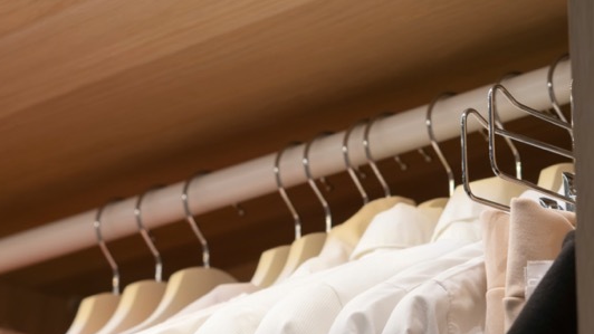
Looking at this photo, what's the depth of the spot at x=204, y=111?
2316 millimetres
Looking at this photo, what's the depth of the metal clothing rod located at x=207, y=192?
2312 millimetres
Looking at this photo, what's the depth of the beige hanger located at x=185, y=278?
2324 millimetres
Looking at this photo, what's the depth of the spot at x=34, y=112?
2320 millimetres
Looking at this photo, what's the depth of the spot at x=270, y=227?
2549 millimetres
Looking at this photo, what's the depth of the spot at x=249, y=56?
2178 millimetres
